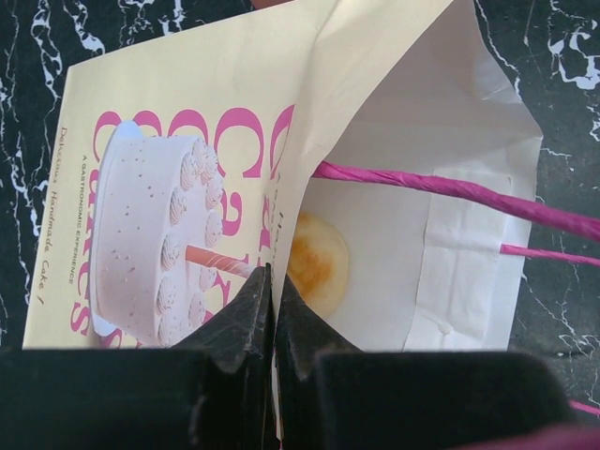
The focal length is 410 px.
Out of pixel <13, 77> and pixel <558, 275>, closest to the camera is pixel <558, 275>.
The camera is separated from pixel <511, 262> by 0.266 metres.
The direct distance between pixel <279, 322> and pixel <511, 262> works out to 0.221 metres.
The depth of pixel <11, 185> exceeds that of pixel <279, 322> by 0.317 metres.
